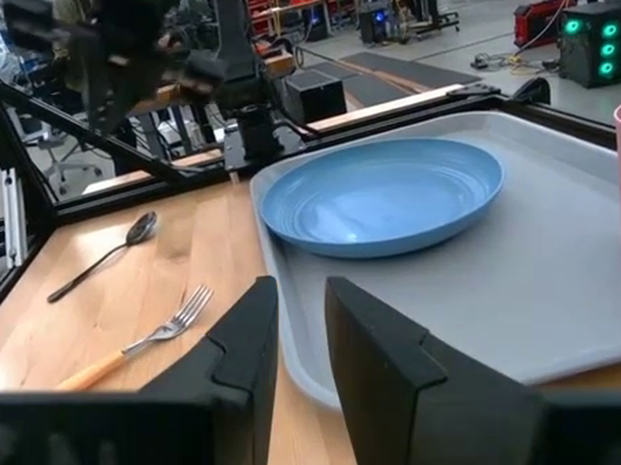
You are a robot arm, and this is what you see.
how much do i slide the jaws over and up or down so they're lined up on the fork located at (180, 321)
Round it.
9 cm to the left; 17 cm down
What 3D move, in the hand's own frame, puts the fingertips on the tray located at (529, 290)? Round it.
19 cm to the right; 11 cm down; 20 cm forward
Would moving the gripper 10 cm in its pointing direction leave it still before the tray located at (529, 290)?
Yes
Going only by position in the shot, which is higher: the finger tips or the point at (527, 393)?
The finger tips
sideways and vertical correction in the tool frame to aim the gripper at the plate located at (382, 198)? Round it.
12 cm to the right; 10 cm down
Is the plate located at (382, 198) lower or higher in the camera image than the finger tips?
Higher
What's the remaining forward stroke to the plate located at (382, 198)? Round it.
39 cm
